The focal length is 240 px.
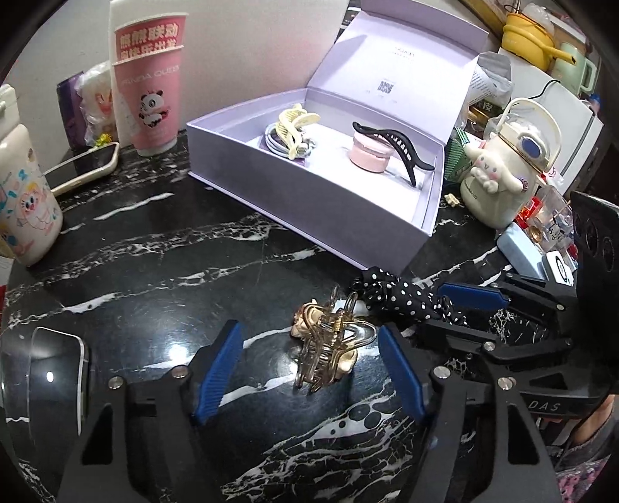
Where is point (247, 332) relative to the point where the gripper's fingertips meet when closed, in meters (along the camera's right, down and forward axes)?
(-0.037, 0.008, 0.007)

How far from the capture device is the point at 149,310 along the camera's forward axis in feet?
0.426

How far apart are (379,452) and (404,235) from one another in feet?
0.453

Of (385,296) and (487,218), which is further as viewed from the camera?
(487,218)

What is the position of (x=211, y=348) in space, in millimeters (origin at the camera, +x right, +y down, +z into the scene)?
(-40, 36, 87)

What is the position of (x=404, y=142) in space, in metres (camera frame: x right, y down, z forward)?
(0.111, -0.139, 0.234)

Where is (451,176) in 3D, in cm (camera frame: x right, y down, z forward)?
(20.9, -12.6, 28.6)

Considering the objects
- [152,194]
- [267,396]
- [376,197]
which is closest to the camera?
[267,396]

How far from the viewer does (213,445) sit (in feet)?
0.305

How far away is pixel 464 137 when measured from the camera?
248mm

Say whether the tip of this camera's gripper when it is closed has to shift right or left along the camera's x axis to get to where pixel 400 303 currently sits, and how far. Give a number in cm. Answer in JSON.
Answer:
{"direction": "right", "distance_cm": 5.9}

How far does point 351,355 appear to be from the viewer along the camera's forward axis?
0.117 meters

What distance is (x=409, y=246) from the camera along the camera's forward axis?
145 mm

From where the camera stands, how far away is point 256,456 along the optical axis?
94 mm

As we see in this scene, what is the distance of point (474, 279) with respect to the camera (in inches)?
7.92

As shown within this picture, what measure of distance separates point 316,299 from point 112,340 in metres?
0.146

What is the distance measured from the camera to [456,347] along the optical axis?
0.349 ft

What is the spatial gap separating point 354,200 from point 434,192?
105 mm

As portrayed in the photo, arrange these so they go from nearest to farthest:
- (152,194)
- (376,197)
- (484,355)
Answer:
(484,355) < (152,194) < (376,197)

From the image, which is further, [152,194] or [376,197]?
[376,197]

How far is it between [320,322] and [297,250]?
7.4 centimetres

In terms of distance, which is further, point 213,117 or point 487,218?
point 487,218

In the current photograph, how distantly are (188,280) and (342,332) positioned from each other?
108 millimetres

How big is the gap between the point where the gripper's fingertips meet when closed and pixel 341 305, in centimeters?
3.8

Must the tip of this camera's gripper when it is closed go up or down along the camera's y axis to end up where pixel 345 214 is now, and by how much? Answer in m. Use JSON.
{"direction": "up", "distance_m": 0.066}

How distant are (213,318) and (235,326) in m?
0.042

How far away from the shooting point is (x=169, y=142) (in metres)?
0.233
